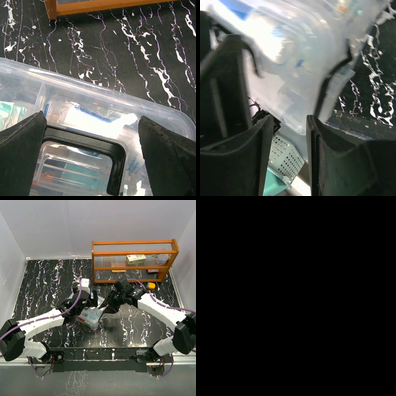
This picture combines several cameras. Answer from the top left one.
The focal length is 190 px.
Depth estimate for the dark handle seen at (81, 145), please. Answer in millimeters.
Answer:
151 millimeters
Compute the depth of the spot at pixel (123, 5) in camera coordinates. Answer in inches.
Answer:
13.2 inches
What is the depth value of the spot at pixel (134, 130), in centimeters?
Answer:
16.8 centimeters
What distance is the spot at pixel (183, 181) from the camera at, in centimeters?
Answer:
7.5 centimeters
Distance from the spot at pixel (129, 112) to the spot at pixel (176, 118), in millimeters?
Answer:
48 millimeters
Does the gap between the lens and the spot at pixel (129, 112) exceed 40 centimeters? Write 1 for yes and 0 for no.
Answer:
0
